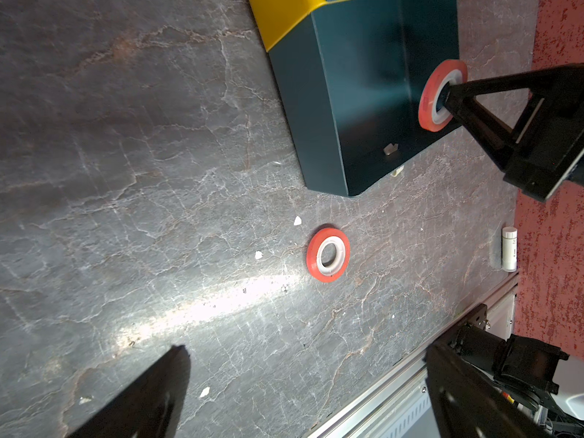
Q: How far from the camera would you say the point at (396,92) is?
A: About 28.2 centimeters.
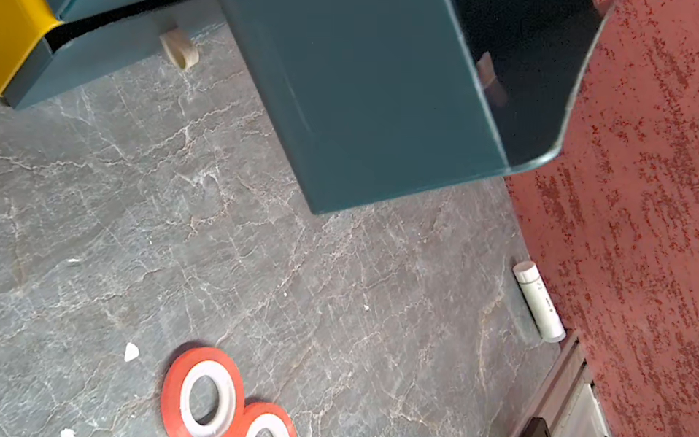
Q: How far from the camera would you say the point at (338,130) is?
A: About 13.7 centimeters.
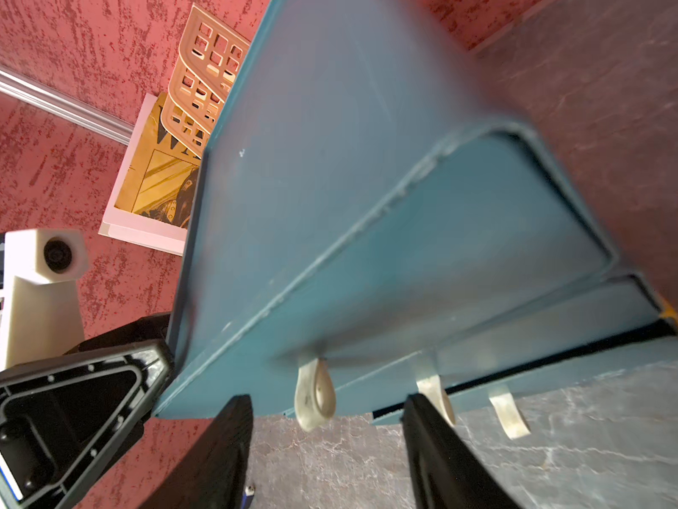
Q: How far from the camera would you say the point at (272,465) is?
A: About 43.3 centimeters.
